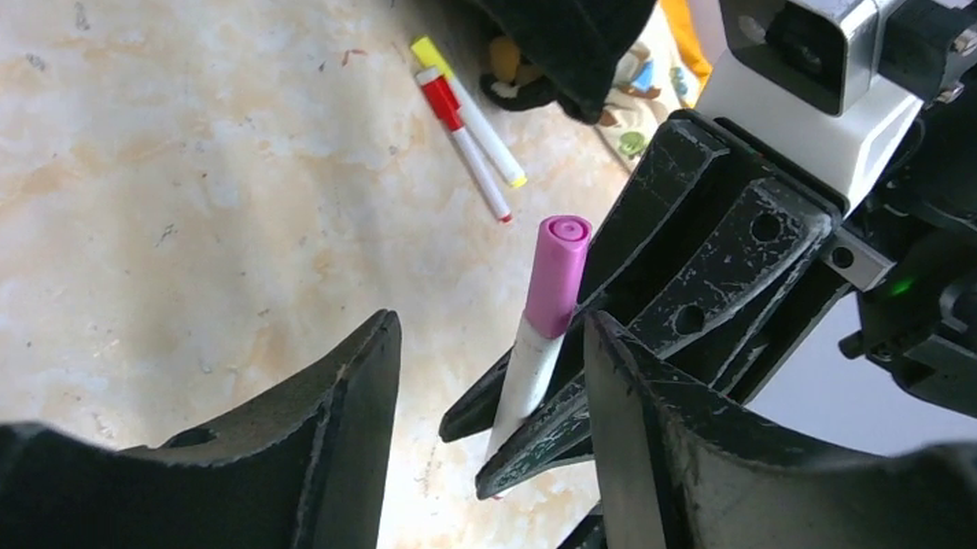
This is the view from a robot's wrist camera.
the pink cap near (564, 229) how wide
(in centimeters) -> about 1.1 cm
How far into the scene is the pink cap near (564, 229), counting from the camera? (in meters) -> about 0.136 m
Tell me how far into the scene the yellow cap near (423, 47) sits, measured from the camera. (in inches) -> about 14.0 in
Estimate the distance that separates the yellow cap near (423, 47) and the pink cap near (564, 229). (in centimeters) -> about 25.6 cm
